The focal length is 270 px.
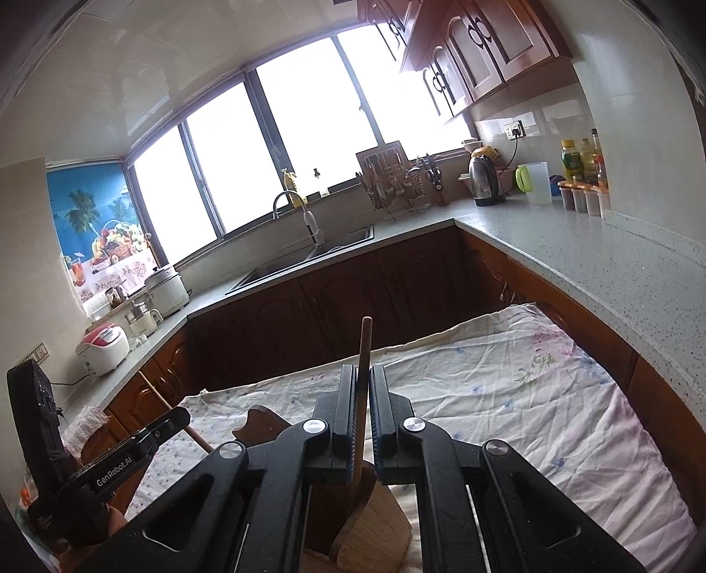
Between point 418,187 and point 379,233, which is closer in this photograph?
point 379,233

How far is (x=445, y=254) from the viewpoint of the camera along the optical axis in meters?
1.090

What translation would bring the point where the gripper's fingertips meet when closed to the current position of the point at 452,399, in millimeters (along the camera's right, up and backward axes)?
(122, -92, -200)

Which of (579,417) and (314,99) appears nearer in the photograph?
(579,417)

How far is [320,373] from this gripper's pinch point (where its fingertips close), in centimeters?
35.4

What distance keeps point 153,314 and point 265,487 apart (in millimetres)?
1741

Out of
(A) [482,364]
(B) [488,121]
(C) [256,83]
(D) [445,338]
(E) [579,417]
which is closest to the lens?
(E) [579,417]

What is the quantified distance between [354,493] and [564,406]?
10.39 inches

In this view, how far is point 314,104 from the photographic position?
1.467 metres

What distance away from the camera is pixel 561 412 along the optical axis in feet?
0.757

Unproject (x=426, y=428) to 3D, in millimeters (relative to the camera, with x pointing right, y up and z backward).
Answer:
(20, -38, -73)

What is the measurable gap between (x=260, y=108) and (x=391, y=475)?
6.915 ft

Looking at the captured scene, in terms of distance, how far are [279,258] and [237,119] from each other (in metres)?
1.129

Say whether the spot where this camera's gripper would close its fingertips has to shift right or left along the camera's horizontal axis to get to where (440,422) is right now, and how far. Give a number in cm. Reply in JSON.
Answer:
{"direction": "right", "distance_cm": 10.1}

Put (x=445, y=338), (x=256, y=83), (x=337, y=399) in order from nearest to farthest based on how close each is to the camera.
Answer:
1. (x=337, y=399)
2. (x=445, y=338)
3. (x=256, y=83)

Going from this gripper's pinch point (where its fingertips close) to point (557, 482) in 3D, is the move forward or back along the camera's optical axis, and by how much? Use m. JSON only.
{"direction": "forward", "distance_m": 0.036}

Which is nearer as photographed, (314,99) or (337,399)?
(337,399)

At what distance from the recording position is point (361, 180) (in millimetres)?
1354

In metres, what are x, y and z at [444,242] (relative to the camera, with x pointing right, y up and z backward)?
(0.355, 0.250, -1.069)

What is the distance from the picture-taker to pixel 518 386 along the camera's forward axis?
0.298 m

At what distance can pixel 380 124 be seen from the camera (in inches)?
59.40

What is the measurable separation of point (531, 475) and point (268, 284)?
1227mm

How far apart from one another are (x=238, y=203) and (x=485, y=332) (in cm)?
191.3

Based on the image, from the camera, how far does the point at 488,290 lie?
878 mm

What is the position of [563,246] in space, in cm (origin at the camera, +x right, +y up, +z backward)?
(45.6, 12.6, -47.1)

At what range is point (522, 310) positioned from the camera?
1.346 feet

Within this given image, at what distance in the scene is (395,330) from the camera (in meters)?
1.265
